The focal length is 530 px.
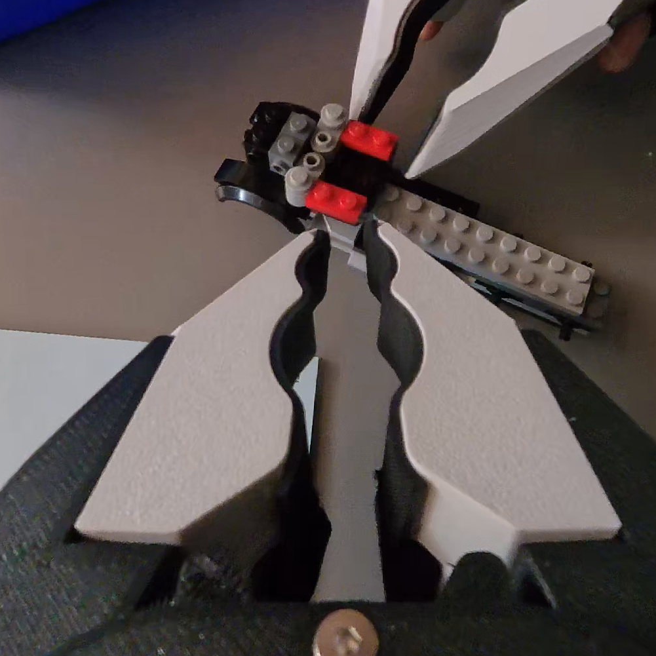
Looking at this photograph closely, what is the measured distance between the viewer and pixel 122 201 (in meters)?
0.18

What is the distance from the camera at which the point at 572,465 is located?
0.238 feet

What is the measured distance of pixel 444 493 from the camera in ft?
0.23

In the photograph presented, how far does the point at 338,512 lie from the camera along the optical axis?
15.7cm

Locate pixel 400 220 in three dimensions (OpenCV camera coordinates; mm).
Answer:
(24, -34, 162)

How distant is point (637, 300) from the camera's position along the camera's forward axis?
0.18 metres

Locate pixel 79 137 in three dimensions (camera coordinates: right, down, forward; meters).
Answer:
(-0.086, -0.068, 0.184)

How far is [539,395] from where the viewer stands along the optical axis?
0.271 feet

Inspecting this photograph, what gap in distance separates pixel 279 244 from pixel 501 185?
0.273 ft

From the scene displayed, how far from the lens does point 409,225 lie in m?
0.16

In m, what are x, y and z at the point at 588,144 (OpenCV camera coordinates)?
(0.100, -0.070, 0.191)

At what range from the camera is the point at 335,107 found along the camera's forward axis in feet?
0.50

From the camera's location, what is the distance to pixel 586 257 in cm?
17.9
